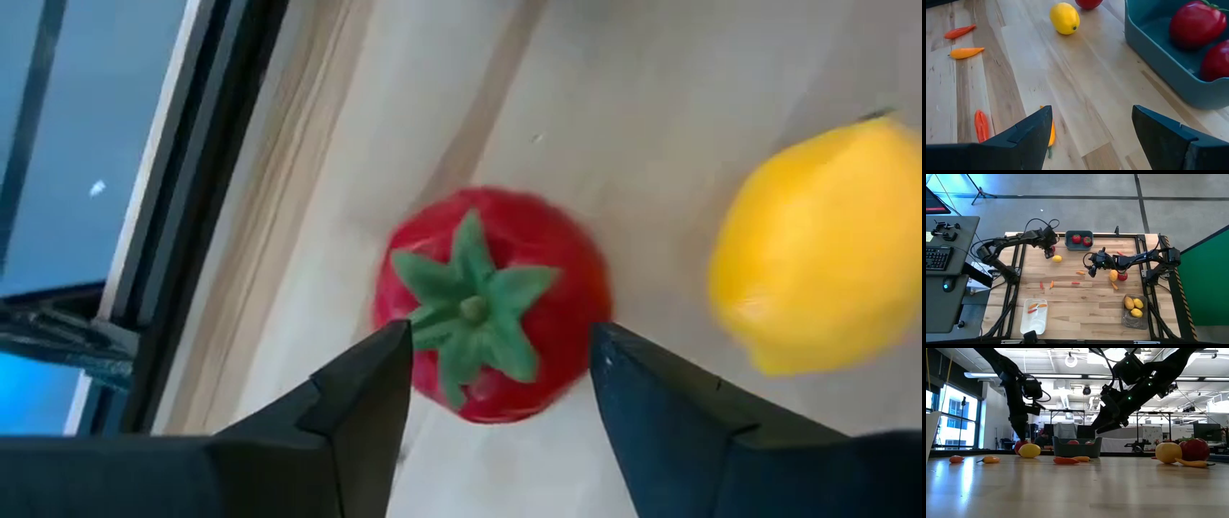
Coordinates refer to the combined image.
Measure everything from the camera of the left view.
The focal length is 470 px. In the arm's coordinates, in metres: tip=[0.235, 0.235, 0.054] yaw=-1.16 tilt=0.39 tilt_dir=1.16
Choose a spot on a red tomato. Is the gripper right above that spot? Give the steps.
Red tomato: at (491, 305)
Where the gripper would land: (506, 344)
Gap right in the picture ≈ -0.004 m
Gap up in the picture ≈ 0.009 m
Picture right, in the arm's axes = (cos(yaw), sin(yaw)) = (cos(-1.16), sin(-1.16)) = (0.399, -0.917)
Picture up, in the arm's axes = (-sin(yaw), cos(yaw)) = (0.917, 0.399)
Move = gap right * picture right + gap up * picture up = -0.004 * (0.399, -0.917) + 0.009 * (0.917, 0.399) = (0.007, 0.007) m
Target = tip + move = (0.235, 0.235) + (0.007, 0.007) = (0.242, 0.242) m
Length of the move = sqrt(0.007^2 + 0.007^2) = 0.010 m
Lined up (within 0.02 m)? 0.010 < 0.02, so yes
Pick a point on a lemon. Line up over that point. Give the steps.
Lemon: at (826, 246)
Where the gripper would land: (506, 344)
Gap right in the picture ≈ 0.072 m
Gap up in the picture ≈ 0.023 m
Picture right, in the arm's axes = (cos(yaw), sin(yaw)) = (cos(-1.16), sin(-1.16)) = (0.399, -0.917)
Picture up, in the arm's axes = (-sin(yaw), cos(yaw)) = (0.917, 0.399)
Move = gap right * picture right + gap up * picture up = 0.072 * (0.399, -0.917) + 0.023 * (0.917, 0.399) = (0.050, -0.057) m
Target = tip + move = (0.235, 0.235) + (0.050, -0.057) = (0.285, 0.178) m
Length of the move = sqrt(0.050^2 + (-0.057)^2) = 0.076 m
Lined up before moving (within 0.02 m)? 0.076 >= 0.02, so no
